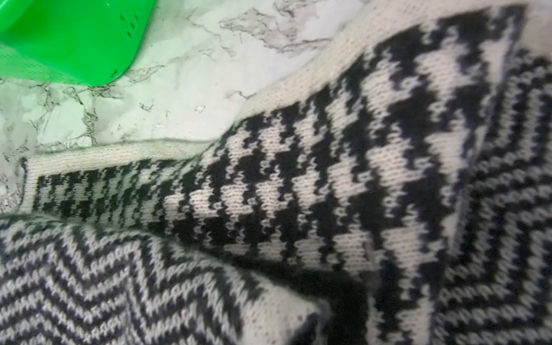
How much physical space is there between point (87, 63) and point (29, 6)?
0.054 metres

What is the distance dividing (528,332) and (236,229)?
0.357 feet

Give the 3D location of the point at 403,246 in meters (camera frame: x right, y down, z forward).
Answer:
(0.040, 0.023, 0.101)

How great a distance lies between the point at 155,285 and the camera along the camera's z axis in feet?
0.389

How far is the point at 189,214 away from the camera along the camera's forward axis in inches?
5.74

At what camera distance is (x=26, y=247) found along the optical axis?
0.138 metres

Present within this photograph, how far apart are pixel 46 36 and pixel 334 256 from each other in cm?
19.6

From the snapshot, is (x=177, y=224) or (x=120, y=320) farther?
(x=177, y=224)

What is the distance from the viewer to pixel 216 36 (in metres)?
0.228

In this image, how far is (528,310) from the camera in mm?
110

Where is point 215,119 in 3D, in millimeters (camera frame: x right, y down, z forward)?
(-41, -32, 204)

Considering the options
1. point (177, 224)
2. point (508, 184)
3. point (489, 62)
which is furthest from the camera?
point (177, 224)

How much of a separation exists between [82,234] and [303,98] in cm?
11.9

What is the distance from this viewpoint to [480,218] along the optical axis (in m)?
0.123

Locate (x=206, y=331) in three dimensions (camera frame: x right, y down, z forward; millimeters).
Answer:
(-25, 52, 101)

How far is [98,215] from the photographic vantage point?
0.630 feet

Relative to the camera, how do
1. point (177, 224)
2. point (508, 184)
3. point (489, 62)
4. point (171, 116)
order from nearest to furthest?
1. point (489, 62)
2. point (508, 184)
3. point (177, 224)
4. point (171, 116)

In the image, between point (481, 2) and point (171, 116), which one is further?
point (171, 116)

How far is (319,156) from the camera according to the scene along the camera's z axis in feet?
0.402

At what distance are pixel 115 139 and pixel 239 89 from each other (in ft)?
0.336

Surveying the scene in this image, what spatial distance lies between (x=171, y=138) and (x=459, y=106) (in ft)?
0.549

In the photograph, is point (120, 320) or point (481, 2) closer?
point (481, 2)

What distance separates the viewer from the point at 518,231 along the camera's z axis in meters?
0.117
